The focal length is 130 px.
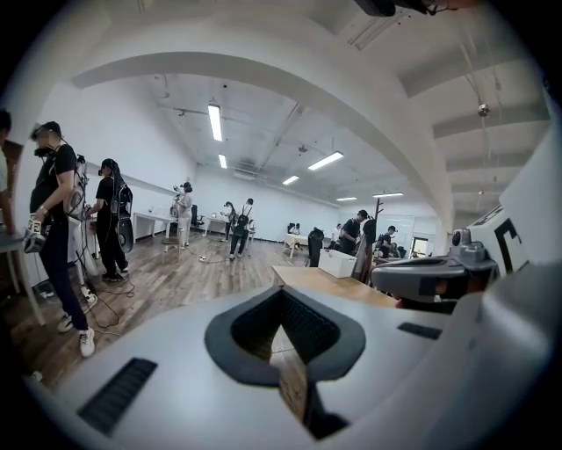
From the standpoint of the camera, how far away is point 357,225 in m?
2.509

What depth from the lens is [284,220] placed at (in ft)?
18.865

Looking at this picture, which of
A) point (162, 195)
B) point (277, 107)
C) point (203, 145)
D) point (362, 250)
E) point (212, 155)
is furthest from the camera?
point (212, 155)

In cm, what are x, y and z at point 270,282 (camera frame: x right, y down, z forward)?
(-18.4, 115.0, 237.9)

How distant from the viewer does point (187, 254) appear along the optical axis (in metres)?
2.530

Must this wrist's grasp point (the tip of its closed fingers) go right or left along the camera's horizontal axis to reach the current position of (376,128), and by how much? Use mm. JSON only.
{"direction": "right", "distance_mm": 776}

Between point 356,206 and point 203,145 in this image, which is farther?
point 356,206

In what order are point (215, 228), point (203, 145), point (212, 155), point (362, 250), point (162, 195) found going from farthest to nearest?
1. point (215, 228)
2. point (212, 155)
3. point (203, 145)
4. point (162, 195)
5. point (362, 250)

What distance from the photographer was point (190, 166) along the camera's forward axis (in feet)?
12.851

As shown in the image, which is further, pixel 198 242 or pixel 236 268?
pixel 198 242

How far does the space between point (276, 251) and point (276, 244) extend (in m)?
1.149

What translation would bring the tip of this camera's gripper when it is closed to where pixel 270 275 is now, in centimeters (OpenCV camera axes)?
(-21.3, 108.1, 257.7)

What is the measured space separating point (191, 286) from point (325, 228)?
5.658 metres

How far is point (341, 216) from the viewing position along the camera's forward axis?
19.016ft

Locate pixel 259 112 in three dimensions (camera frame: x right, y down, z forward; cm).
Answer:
(-42.8, -222.8, 221.3)

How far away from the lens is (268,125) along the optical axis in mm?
2585

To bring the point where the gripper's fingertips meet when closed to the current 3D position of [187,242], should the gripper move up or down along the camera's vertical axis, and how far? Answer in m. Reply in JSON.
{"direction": "down", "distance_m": 0.457}

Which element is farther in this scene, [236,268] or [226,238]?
[226,238]

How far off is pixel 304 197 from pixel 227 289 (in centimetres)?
499.8

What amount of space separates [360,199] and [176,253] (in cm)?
684.1

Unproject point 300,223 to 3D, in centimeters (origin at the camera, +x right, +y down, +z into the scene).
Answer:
(92.4, 6.0, 596.7)

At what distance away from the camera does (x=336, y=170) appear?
4334 mm

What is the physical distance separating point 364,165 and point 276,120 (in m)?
2.914

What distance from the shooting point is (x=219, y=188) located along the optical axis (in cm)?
497.2

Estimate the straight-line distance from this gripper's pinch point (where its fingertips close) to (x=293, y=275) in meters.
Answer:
1.048

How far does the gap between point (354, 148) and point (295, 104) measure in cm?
187.6

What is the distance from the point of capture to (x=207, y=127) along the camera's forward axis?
2658 millimetres
